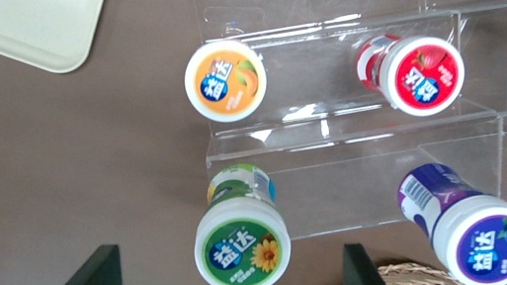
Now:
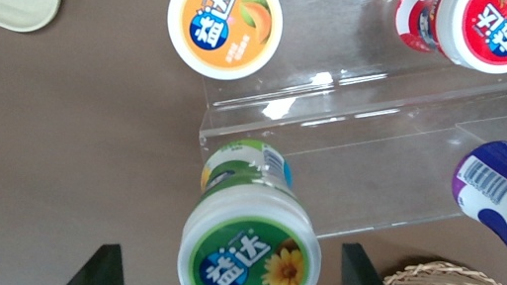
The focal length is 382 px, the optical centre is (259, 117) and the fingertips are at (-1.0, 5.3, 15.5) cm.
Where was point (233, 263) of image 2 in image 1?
[232, 250]
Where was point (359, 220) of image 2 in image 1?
[328, 224]
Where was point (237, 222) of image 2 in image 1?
[234, 222]
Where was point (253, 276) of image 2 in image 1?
[245, 258]
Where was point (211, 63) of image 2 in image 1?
[216, 110]
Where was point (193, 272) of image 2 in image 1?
[205, 256]
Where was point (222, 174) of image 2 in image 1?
[224, 190]
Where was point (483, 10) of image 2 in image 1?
[409, 72]
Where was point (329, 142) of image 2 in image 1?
[303, 164]
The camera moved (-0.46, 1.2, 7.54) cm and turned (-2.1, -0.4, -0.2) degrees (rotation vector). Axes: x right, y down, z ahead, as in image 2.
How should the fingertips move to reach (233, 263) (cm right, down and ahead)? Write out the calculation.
In image 1: (232, 250)
Lens distortion: small
Corrected for the turn = (232, 250) rotated by (2.1, 0.4, 0.2) degrees = (235, 234)
Shift in y = 234 − 263 = -29 px
Pixels from centre = 234 − 117 = 117 px
Depth = (focal length × move down − pixels from centre × move ahead) ÷ shift = (382 × 1.2 − 117 × 7.54) ÷ (-29) = (458.4 − 882.18) ÷ (-29) = -423.78 ÷ (-29) = 14.6 cm
Right of the camera = (x − centre x) × depth ÷ focal length = (233 − 259) × 14.6 ÷ 382 = -1.0 cm
Down from the camera = (y − centre y) × depth ÷ focal length = (263 − 117) × 14.6 ÷ 382 = 5.6 cm
From the fingertips = (right, down, depth) − fingertips = (-1.0, 5.6, 14.6) − (-1.0, 5.3, 15.5) = (0.0, 0.3, -0.9) cm
Between the fingers? yes
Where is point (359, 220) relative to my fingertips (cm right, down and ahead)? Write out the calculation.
In image 1: (328, 224)
Lens distortion: small
Corrected for the turn = (328, 224) rotated by (2.1, 0.4, 0.2) degrees = (330, 209)
Shift in x = 330 − 359 = -29 px
Pixels from centre = 330 − 259 = 71 px
Depth = (focal length × move right − pixels from centre × move ahead) ÷ shift = (382 × (-0.46) − 71 × 7.54) ÷ (-29) = (-175.72 − 535.34) ÷ (-29) = -711.06 ÷ (-29) = 24.5 cm
Right of the camera = (x − centre x) × depth ÷ focal length = (359 − 259) × 24.5 ÷ 382 = 6.4 cm
Down from the camera = (y − centre y) × depth ÷ focal length = (220 − 117) × 24.5 ÷ 382 = 6.6 cm
From the fingertips = (right, down, depth) − fingertips = (6.4, 6.6, 24.5) − (-1.0, 5.3, 15.5) = (7.4, 1.3, 9.0) cm
Between the fingers? no
